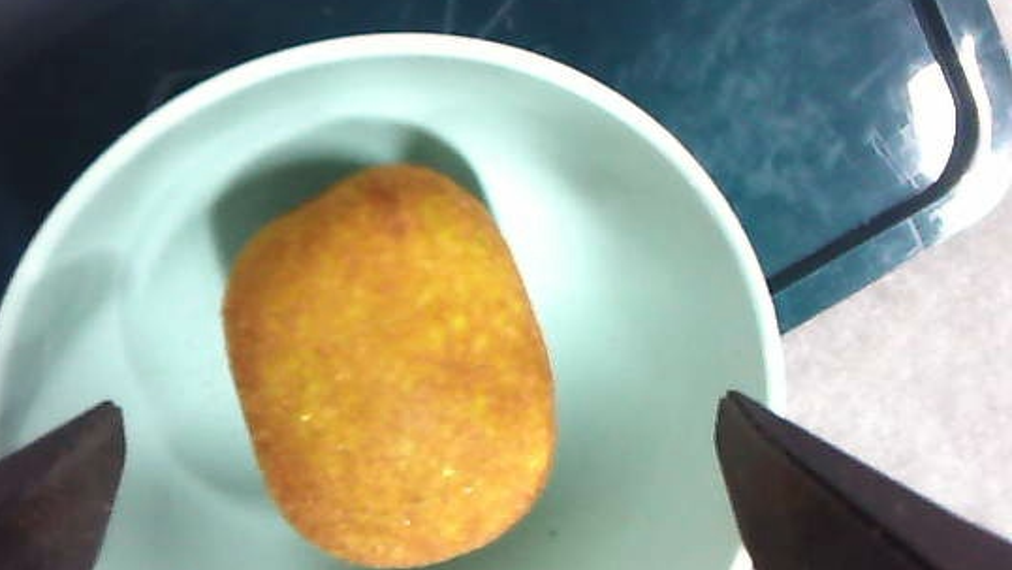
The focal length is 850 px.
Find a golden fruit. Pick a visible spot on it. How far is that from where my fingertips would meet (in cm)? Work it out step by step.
Where the fingertips would meet: at (430, 420), depth ≈ 12.3 cm
Golden fruit: at (386, 365), depth ≈ 14.1 cm
Forward = object depth − fingertip depth = 14.1 − 12.3 = 1.8 cm
Right of the fingertips ≈ -0.7 cm
Down from the fingertips ≈ -0.5 cm
Straight-line distance = √(forward² + right² + down²) = √(1.8² + (-0.7)² + (-0.5)²) = 2.0 cm
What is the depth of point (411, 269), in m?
0.145
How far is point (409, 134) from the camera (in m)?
0.173
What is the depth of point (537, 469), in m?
0.151
